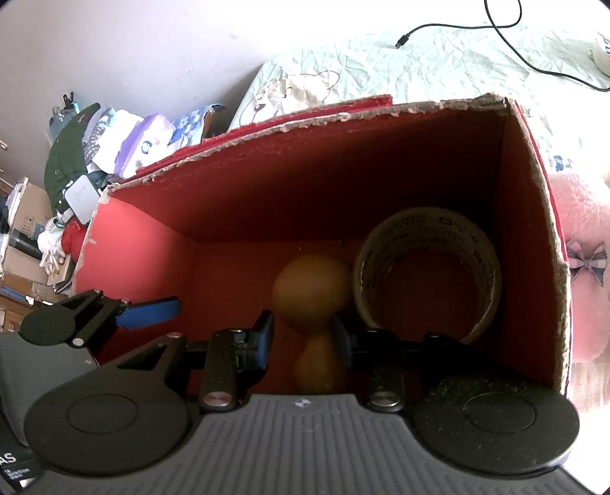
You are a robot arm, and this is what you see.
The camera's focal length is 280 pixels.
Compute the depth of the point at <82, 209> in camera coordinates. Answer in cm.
I'd estimate 41.2 centimetres.
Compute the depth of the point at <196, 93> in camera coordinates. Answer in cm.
I'd estimate 56.1 centimetres.
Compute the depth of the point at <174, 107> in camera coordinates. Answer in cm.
I'd estimate 60.6 centimetres.
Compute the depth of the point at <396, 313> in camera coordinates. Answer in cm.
I'd estimate 18.6 centimetres.
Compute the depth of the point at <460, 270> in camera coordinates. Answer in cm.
I'd estimate 17.6 centimetres.
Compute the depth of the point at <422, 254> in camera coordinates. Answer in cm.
I'd estimate 19.1 centimetres.
